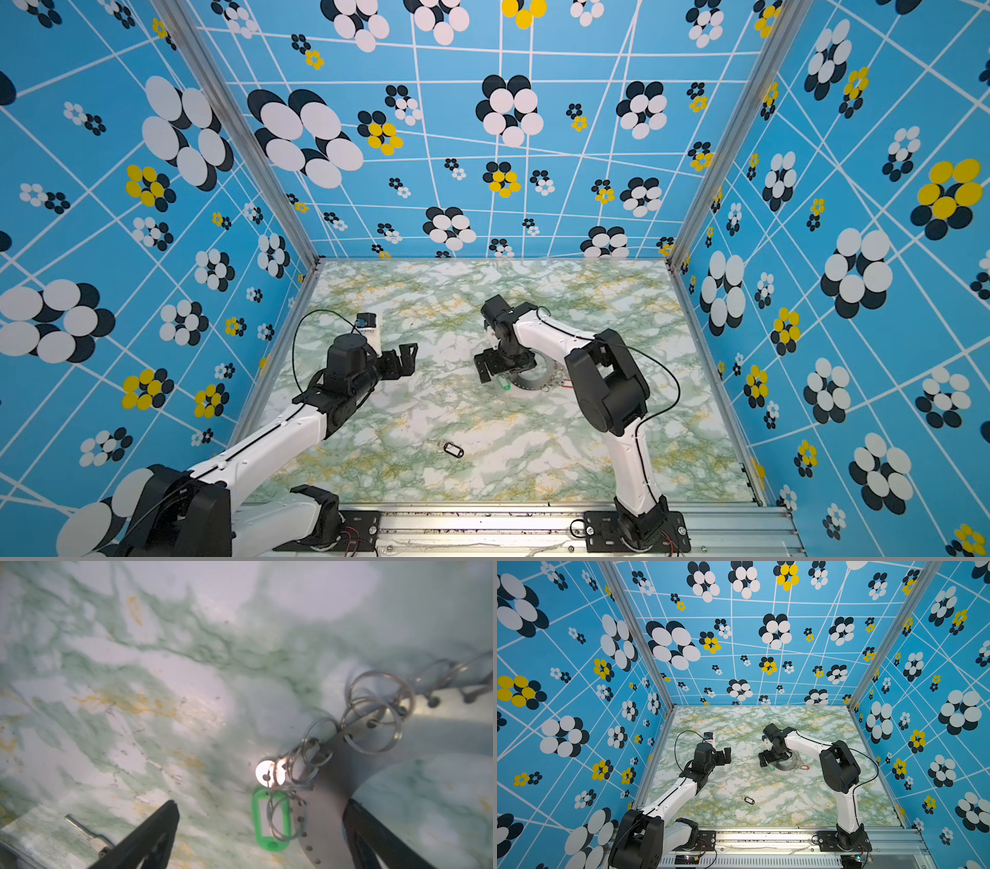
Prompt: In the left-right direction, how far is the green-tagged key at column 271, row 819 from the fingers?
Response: right 0.8cm

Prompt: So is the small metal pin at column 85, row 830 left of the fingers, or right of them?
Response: left

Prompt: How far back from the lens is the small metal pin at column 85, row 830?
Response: 16.1cm

